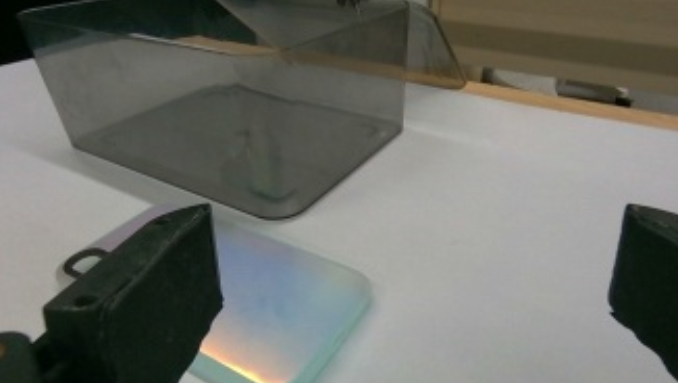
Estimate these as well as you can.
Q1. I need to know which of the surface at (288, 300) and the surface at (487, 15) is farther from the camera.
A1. The surface at (487, 15)

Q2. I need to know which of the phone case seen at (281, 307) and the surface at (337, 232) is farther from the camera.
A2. The surface at (337, 232)

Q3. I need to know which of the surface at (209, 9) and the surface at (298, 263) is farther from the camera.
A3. The surface at (209, 9)

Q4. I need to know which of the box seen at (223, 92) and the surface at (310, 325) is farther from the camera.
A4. The box seen at (223, 92)

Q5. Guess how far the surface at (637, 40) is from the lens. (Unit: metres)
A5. Approx. 1.156 metres

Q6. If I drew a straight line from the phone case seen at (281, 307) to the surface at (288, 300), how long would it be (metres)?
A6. Approx. 0.005 metres

